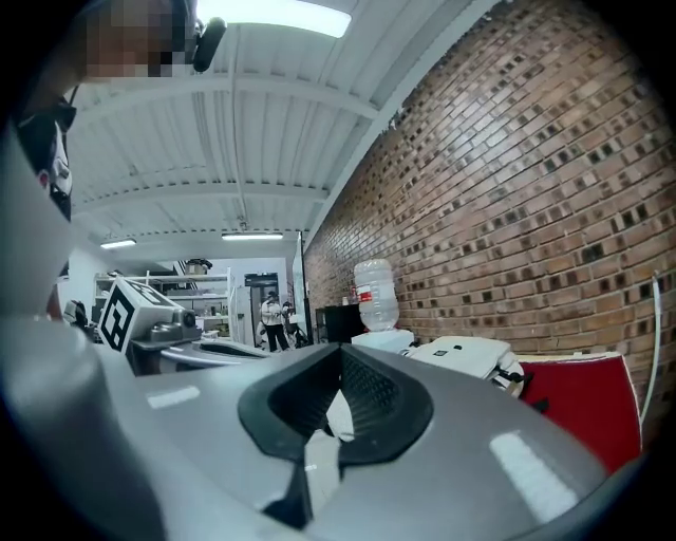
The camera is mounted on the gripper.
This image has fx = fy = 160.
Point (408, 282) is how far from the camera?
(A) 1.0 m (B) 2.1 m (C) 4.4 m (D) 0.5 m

A

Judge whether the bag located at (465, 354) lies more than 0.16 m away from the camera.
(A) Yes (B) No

A

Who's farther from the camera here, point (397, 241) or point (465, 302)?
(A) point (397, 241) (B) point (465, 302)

A

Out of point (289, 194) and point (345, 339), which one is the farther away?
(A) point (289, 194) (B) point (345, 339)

A

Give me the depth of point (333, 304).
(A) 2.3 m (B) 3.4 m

A

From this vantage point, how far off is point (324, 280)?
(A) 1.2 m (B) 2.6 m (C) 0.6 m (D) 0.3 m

B

